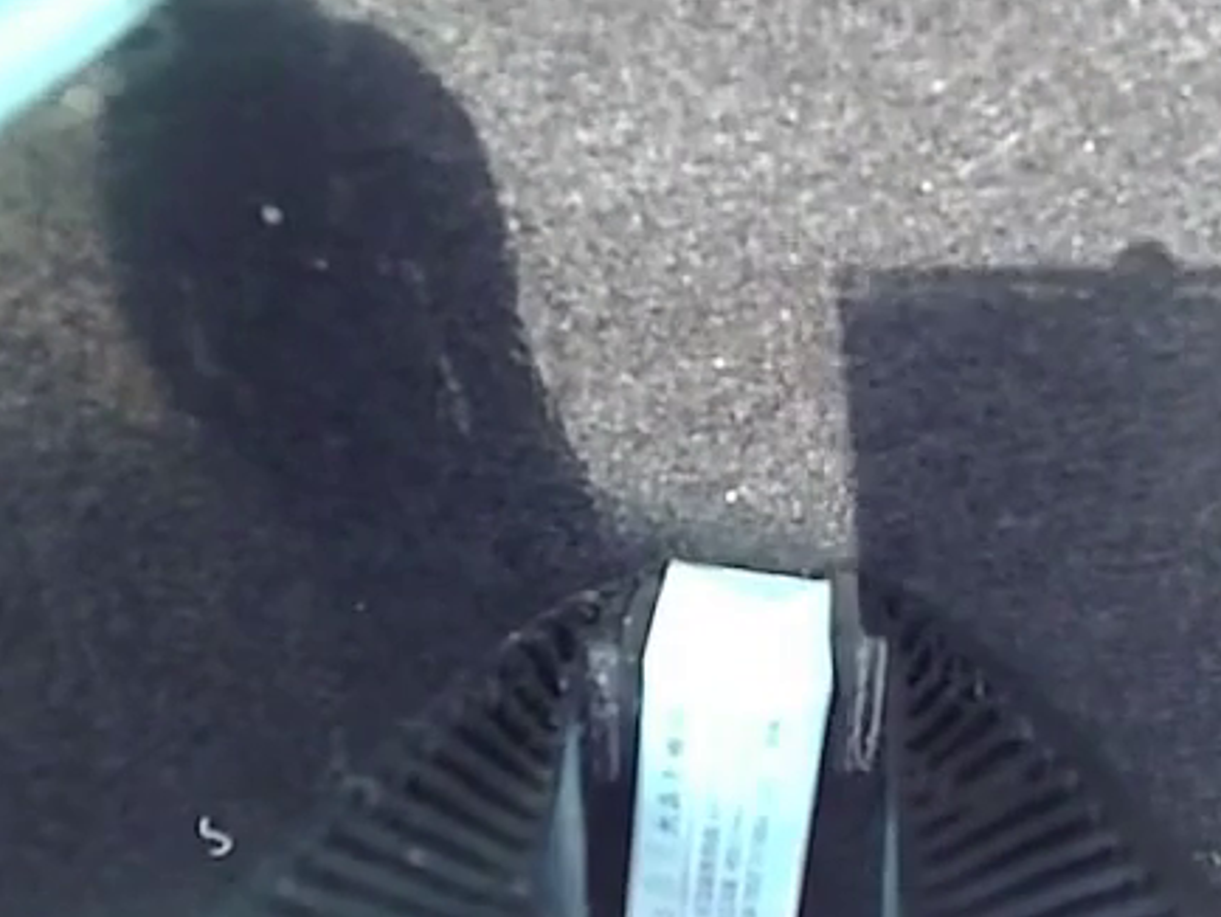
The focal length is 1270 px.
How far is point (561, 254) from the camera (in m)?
0.108
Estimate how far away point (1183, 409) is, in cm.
11.2
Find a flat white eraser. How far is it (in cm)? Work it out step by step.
Position in the image: (718, 805)
Edges: (632, 821), (808, 834)
Span in pixels = √((808 − 632)² + (834 − 821)²) = 176 px
Real span ≈ 1.6 cm
Depth = focal length × real span ÷ span in pixels = 1270 × 1.6 ÷ 176 = 11.5 cm
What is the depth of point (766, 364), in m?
0.112
